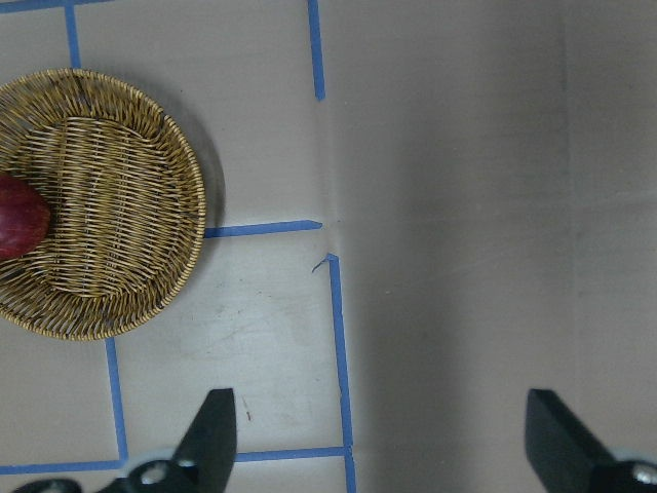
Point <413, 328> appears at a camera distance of 48.4 centimetres.
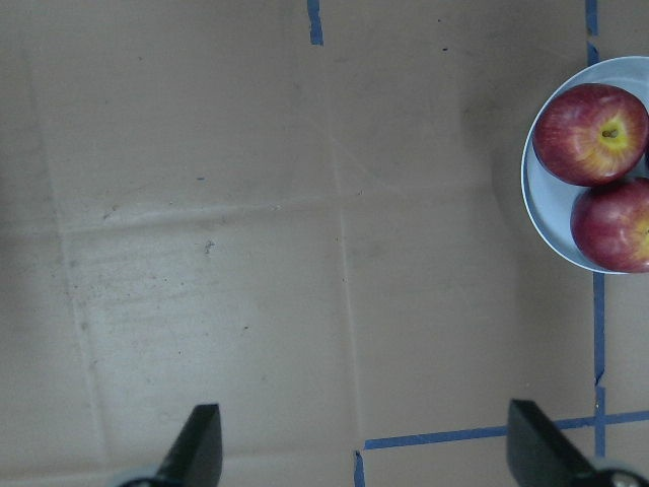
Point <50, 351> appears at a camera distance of 44.1 centimetres.
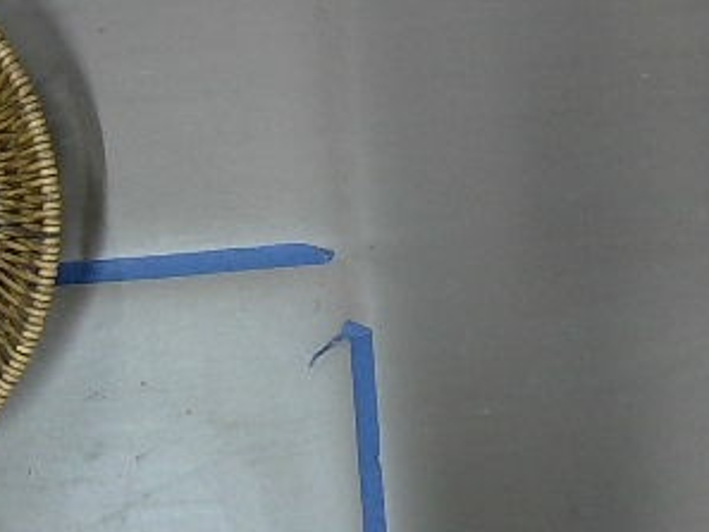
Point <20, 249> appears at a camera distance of 45.7 centimetres.
